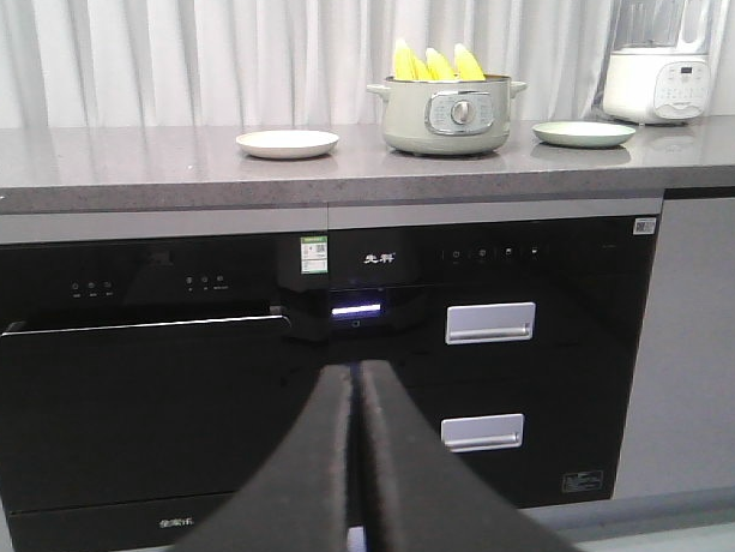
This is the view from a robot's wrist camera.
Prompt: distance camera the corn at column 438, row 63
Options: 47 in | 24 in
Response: 47 in

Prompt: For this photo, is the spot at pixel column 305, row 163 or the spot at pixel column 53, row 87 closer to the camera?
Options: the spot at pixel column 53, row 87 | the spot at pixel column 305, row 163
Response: the spot at pixel column 305, row 163

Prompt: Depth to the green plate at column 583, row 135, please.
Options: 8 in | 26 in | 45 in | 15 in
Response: 45 in

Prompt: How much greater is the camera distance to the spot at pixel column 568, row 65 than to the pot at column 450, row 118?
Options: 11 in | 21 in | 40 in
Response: 21 in

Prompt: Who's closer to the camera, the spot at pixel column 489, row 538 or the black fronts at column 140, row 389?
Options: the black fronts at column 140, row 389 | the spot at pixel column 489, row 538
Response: the spot at pixel column 489, row 538

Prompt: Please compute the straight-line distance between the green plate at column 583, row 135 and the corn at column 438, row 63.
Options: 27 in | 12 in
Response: 12 in

